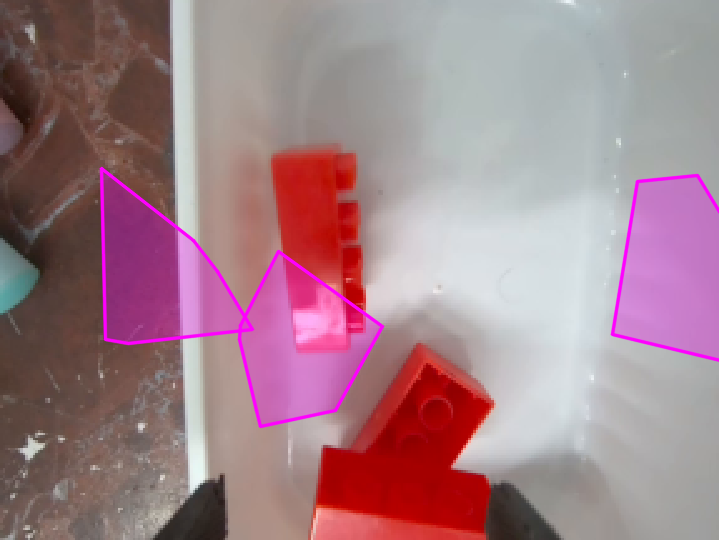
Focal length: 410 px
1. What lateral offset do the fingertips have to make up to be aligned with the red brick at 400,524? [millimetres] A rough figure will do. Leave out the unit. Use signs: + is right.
+17
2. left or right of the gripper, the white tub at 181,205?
left
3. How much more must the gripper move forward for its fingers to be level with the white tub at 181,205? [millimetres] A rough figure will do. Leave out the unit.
38
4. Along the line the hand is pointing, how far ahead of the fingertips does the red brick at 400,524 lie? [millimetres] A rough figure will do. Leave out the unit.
17
